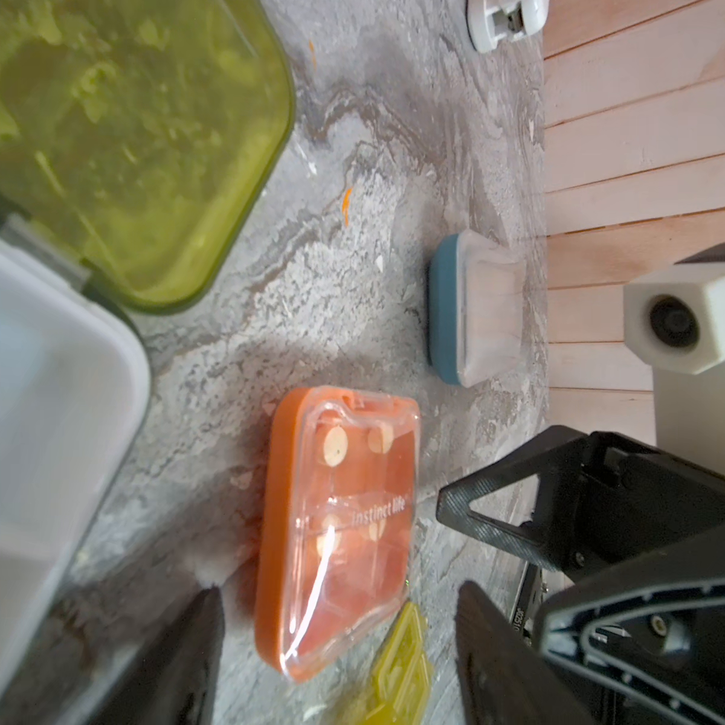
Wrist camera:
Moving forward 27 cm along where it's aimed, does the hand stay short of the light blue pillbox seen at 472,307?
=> no
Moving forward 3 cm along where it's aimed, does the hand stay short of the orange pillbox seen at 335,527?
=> no
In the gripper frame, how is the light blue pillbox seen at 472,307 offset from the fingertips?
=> It's 6 cm right, 3 cm up and 12 cm forward.
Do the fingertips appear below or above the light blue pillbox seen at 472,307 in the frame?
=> In the frame, the fingertips are below the light blue pillbox seen at 472,307.
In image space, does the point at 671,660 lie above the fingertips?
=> No.
